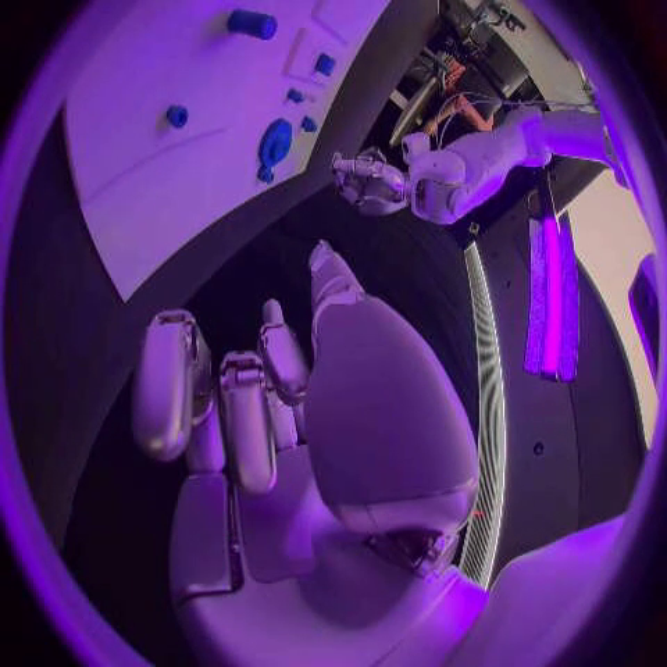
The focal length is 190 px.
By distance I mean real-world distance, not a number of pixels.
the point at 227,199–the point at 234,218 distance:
5cm
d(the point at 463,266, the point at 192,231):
275cm
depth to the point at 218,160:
15cm
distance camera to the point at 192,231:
18cm
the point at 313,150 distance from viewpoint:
33cm
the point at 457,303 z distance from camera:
155cm
